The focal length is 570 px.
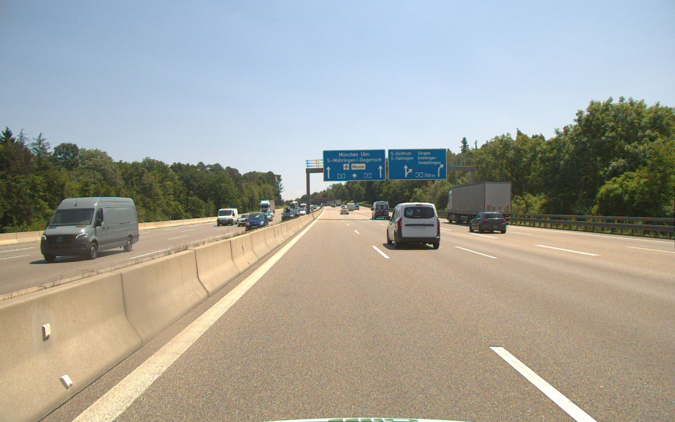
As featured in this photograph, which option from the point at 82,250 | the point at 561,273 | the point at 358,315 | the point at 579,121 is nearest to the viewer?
the point at 358,315

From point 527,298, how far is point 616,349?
368 centimetres

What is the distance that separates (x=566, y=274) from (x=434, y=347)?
27.8ft

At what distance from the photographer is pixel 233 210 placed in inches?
3039

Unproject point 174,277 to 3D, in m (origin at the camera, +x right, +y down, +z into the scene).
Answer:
(-2.46, 0.98, 8.29)

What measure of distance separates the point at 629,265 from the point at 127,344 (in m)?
14.2

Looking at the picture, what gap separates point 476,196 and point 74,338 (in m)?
51.9

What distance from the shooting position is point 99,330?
5.46 metres

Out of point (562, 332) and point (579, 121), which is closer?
point (562, 332)

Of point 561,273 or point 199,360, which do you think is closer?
point 199,360

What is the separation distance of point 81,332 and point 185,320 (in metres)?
2.65

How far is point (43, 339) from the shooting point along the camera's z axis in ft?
14.6

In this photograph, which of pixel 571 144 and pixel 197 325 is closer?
pixel 197 325

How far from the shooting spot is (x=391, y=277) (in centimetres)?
1283

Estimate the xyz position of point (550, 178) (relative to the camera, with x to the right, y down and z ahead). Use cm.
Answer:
(2153, -286, 5887)

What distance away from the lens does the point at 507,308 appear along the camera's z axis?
8.93m

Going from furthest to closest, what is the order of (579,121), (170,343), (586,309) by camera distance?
(579,121)
(586,309)
(170,343)

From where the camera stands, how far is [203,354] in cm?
599

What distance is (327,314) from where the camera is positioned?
27.1 feet

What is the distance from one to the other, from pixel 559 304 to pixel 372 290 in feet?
11.0

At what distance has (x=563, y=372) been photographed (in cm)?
544

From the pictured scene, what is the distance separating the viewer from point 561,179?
5782cm

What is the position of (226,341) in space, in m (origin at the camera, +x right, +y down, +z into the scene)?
(-1.35, 1.48, 6.58)
